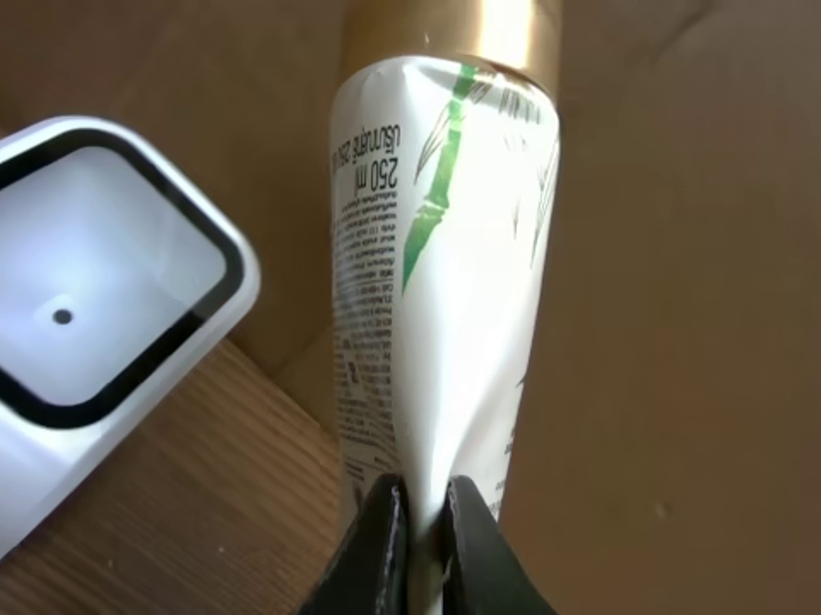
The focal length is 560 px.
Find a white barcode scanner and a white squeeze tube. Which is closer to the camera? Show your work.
White barcode scanner: at (70, 267), depth ≈ 16.4 cm
White squeeze tube: at (442, 111), depth ≈ 9.3 cm
Depths: 9.3 < 16.4
Closer: white squeeze tube
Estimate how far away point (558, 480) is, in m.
0.30
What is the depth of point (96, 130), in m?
0.18
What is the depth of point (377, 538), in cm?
7.1
